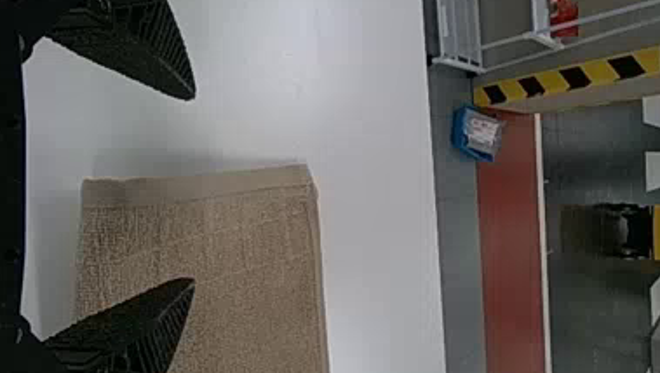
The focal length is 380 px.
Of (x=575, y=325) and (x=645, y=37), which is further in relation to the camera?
(x=575, y=325)

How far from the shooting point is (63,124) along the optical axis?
8.17 inches

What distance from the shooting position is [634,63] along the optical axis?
148.4 cm

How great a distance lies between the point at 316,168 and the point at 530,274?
273.8 cm

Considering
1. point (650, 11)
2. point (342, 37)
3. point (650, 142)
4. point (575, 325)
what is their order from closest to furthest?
point (342, 37) < point (650, 11) < point (575, 325) < point (650, 142)

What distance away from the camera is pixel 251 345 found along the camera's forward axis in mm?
268

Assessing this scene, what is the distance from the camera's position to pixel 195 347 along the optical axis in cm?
24.3

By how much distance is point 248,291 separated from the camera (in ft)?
0.878

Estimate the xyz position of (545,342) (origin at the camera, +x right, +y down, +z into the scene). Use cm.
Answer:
(161.5, 116.5, 274.0)

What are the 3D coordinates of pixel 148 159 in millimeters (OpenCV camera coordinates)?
(-111, -17, 235)

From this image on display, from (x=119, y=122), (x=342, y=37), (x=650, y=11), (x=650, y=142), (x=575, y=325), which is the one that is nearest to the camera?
(x=119, y=122)

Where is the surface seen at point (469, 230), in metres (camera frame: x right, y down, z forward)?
(0.756, 0.240, 2.017)

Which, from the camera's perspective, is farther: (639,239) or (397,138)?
(639,239)

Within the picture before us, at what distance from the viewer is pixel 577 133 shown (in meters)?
3.265

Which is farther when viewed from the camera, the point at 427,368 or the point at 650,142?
the point at 650,142

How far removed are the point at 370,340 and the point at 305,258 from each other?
0.117m

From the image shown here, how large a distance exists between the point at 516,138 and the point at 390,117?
2.421 meters

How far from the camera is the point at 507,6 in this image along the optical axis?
184.3 cm

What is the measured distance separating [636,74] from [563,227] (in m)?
1.843

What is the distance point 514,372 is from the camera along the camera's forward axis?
2440 mm

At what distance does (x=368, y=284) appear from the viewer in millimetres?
350

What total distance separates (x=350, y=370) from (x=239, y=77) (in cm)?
26.5

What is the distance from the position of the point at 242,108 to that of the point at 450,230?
1763 mm
